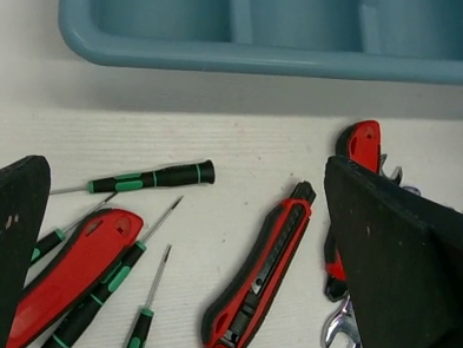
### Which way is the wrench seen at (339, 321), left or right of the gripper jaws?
right

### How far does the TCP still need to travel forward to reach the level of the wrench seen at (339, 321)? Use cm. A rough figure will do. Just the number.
3

